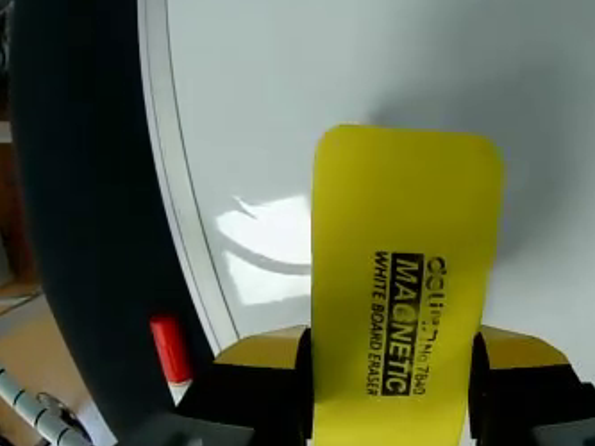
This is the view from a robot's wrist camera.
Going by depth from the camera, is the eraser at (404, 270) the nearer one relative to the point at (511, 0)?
Yes.
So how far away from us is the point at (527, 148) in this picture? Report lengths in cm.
About 13.6 cm.
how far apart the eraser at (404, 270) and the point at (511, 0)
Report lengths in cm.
About 13.2 cm.
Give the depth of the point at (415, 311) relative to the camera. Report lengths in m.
About 0.087 m.
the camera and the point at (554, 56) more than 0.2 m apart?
No.
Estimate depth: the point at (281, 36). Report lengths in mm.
About 148 mm.
